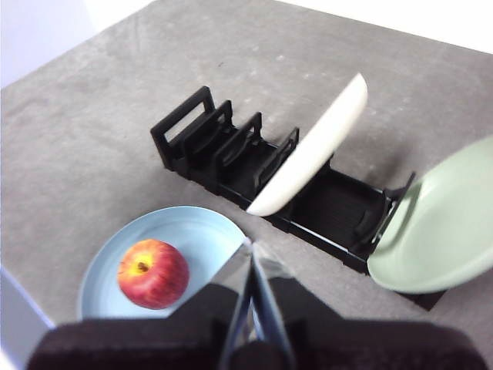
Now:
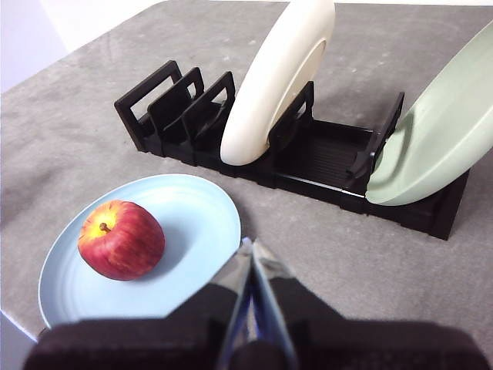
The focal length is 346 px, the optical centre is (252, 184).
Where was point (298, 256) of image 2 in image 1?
hidden
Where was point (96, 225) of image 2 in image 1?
[134, 263]
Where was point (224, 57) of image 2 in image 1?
[251, 71]
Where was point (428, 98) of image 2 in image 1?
[437, 175]
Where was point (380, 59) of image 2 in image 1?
[400, 104]
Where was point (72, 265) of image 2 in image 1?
[105, 283]
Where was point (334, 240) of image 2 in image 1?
[334, 296]
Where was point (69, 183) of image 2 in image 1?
[100, 193]
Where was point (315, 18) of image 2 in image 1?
[349, 121]
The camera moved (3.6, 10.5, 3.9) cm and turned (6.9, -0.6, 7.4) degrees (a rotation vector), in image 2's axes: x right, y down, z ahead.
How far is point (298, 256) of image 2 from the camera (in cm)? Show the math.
Match in image 1: hidden, so can't triangulate
Depth by eye: about 33.2 cm
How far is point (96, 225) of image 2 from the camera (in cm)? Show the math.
Match in image 1: (134, 263)
Lens distortion: small
Without the rotation = (134, 263) rotated by (-6.9, 0.6, -7.4) degrees = (148, 323)
Shift in y = 323 - 225 = 98 px
Pixels from centre = 323 - 184 = 139 px
Depth = (focal length * move down - pixels from centre * move ahead) / shift = (346 * 10.5 - 139 * 3.9) / 98 = (3633 - 542.1) / 98 = 3090.9 / 98 = 31.5 cm
